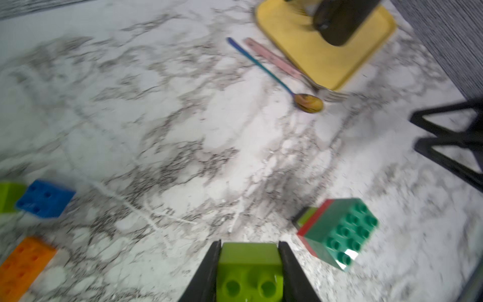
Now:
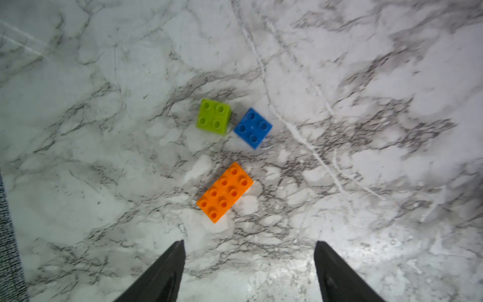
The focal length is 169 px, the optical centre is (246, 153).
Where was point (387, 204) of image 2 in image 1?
[199, 227]
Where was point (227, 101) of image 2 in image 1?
[22, 177]
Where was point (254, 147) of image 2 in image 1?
[44, 216]
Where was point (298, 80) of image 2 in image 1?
[102, 142]
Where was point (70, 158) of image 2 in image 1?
out of view
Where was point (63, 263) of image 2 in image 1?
out of view
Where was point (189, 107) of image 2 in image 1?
out of view
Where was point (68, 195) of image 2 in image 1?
out of view
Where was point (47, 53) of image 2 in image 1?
out of view
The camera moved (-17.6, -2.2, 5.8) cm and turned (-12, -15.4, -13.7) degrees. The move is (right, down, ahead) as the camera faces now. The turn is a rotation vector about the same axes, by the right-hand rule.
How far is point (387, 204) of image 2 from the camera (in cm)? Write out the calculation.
In image 1: (199, 227)
Lens distortion: small
Corrected for the turn = (199, 227) rotated by (12, 15.4, 13.7) degrees = (236, 179)
Disparity in x = 236 - 387 = -151 px
Pixels from centre = 236 - 246 = -10 px
Depth = (focal length * move right - pixels from centre * move ahead) / disparity = (169 * (-17.6) - (-10) * 5.8) / (-151) = (-2974.4 - (-58)) / (-151) = -2916.4 / (-151) = 19.3 cm
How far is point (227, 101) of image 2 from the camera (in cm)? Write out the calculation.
In image 1: (22, 177)
Lens distortion: small
Corrected for the turn = (22, 177) rotated by (12, 15.4, 13.7) degrees = (117, 103)
Disparity in x = 117 - 227 = -110 px
Pixels from centre = 117 - 246 = -129 px
Depth = (focal length * move right - pixels from centre * move ahead) / disparity = (169 * (-17.6) - (-129) * 5.8) / (-110) = (-2974.4 - (-748.2)) / (-110) = -2226.2 / (-110) = 20.2 cm
